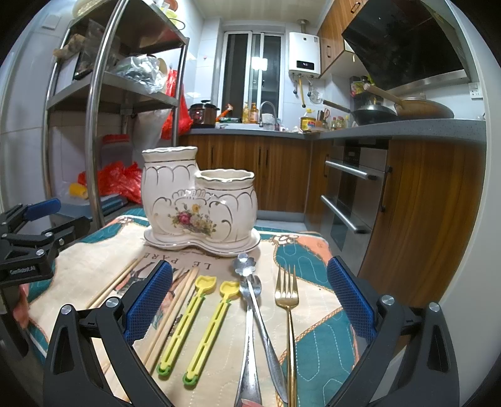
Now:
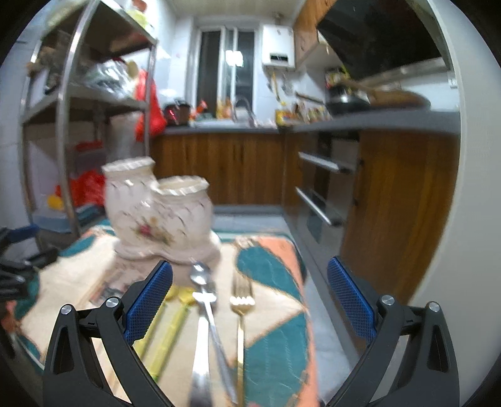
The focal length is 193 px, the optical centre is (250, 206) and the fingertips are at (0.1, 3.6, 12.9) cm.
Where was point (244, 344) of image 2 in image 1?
[293, 339]
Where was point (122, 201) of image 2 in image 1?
[161, 186]
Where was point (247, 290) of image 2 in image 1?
[292, 285]
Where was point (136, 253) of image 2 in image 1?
[169, 243]
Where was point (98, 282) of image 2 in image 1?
[123, 271]
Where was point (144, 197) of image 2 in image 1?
[187, 183]
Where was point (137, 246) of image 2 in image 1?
[173, 235]
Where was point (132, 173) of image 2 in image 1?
[175, 158]
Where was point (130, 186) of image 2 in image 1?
[172, 170]
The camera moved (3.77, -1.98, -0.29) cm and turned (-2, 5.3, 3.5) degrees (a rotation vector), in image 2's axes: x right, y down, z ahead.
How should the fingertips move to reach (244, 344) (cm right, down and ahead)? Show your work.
In image 1: (293, 339)
Lens distortion: too large to triangulate
Estimated depth ≈ 15.2 cm
Right of the camera ≈ -0.6 cm
Down from the camera ≈ 13.3 cm
Offset = (right, down, depth) - fingertips = (-0.6, 13.3, 15.2) - (0.1, 3.6, 12.9) = (-0.7, 9.7, 2.3) cm
Between the fingers? no
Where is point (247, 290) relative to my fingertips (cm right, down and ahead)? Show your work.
In image 1: (292, 285)
Lens distortion: small
Corrected for the turn = (292, 285) rotated by (2, -5.3, -3.5) degrees = (278, 274)
Shift in x = 278 - 247 = 31 px
Pixels from centre = 278 - 250 = 28 px
Depth = (focal length · move right - pixels from centre · move ahead) / shift = (193 · 3.77 - 28 · (-0.29)) / 31 = (727.61 - (-8.12)) / 31 = 735.73 / 31 = 23.7 cm
Right of the camera ≈ -0.4 cm
Down from the camera ≈ 11.0 cm
Offset = (right, down, depth) - fingertips = (-0.4, 11.0, 23.7) - (0.1, 3.6, 12.9) = (-0.5, 7.4, 10.8) cm
Between the fingers? no
